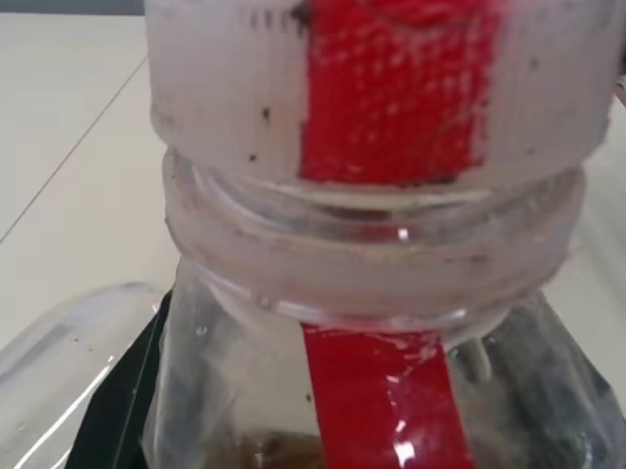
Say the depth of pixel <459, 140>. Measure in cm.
The camera is 7.3 cm from pixel <459, 140>.
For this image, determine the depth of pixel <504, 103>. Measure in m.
Somewhere near 0.073 m.
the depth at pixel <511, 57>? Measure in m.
Close to 0.069 m.
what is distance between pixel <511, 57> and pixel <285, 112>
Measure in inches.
Around 1.1 in, point to point.
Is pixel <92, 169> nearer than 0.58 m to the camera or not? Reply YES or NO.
YES
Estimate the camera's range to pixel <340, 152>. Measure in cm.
7.2 cm or so.
